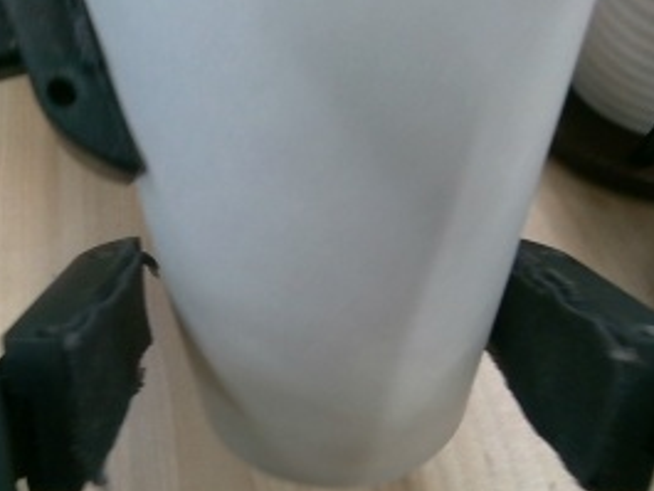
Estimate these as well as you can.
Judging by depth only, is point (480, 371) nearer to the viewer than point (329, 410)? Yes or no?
no

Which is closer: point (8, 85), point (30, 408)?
point (30, 408)

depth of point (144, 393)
17.5 centimeters

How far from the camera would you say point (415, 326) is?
7.1 centimeters

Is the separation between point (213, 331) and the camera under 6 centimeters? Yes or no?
no

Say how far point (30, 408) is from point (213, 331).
2.5 centimeters

